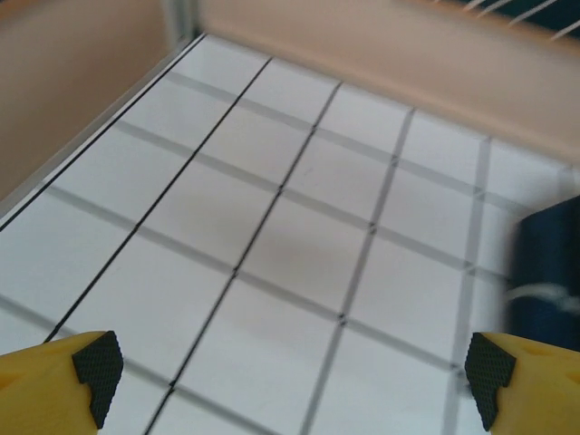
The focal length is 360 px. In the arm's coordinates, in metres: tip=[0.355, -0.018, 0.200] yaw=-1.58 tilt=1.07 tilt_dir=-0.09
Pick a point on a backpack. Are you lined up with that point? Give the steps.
Backpack: pixel (548, 272)
Going straight down, the gripper lands at: (251, 420)
Gap right in the image: about 0.243 m
Gap up in the image: about 0.110 m
Image right, in the arm's axes = (cos(yaw), sin(yaw)) = (cos(-1.58), sin(-1.58)) = (-0.009, -1.000)
Image up, in the arm's axes = (-sin(yaw), cos(yaw)) = (1.000, -0.009)
Move = gap right * image right + gap up * image up = 0.243 * (-0.009, -1.000) + 0.110 * (1.000, -0.009) = (0.108, -0.244) m
Target = tip + move = (0.355, -0.018) + (0.108, -0.244) = (0.463, -0.262) m
Distance to move = sqrt(0.108^2 + (-0.244)^2) = 0.267 m
Lined up (within 0.02 m)? 0.267 >= 0.02, so no
